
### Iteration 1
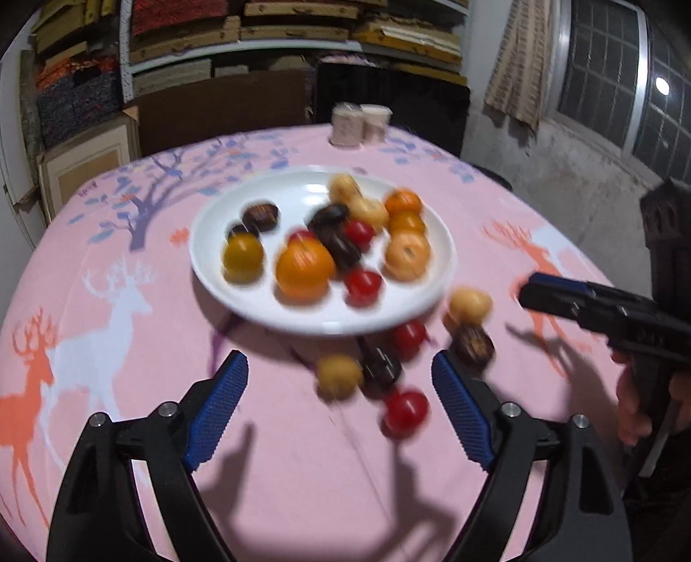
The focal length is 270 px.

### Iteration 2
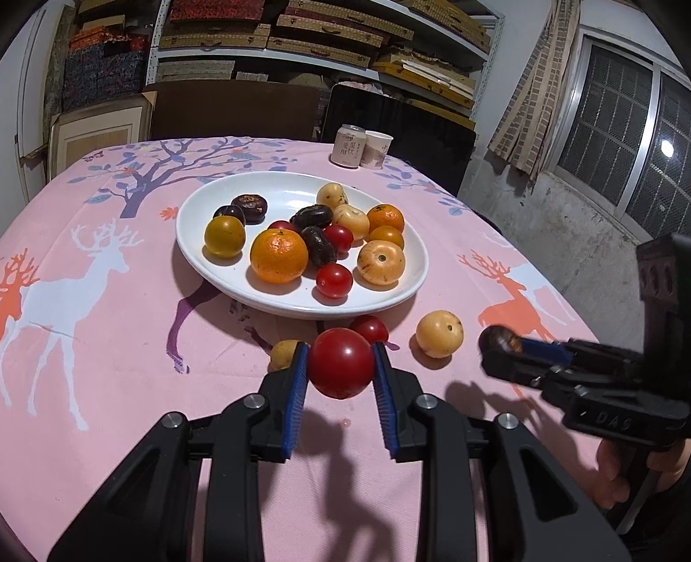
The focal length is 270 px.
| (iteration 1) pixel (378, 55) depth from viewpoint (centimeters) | 113.0 |
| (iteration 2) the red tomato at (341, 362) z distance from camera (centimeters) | 10.3 |
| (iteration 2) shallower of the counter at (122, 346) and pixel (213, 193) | counter at (122, 346) |
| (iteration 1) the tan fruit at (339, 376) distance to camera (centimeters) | 16.1 |
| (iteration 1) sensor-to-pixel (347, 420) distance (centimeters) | 16.1 |
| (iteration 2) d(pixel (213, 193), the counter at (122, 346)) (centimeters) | 19.7 |
